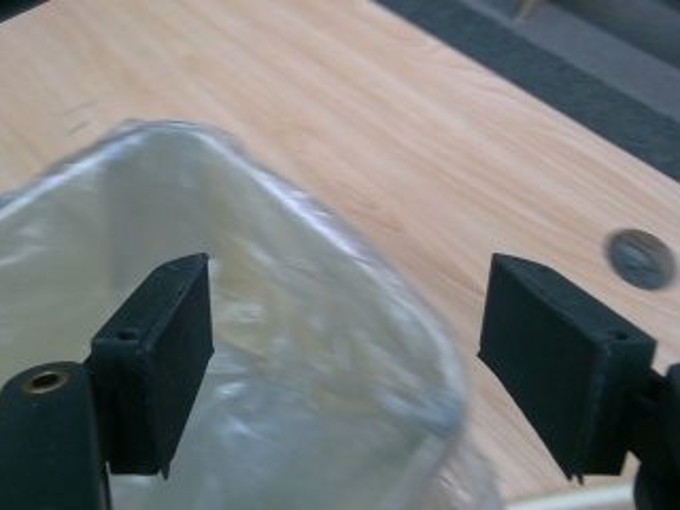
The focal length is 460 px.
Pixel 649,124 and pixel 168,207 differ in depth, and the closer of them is pixel 168,207.
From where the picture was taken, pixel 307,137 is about 37.1 cm away.
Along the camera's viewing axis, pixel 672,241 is 34.8 cm out.
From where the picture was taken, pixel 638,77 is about 132.1 cm away.
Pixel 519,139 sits 38.6 cm from the camera.
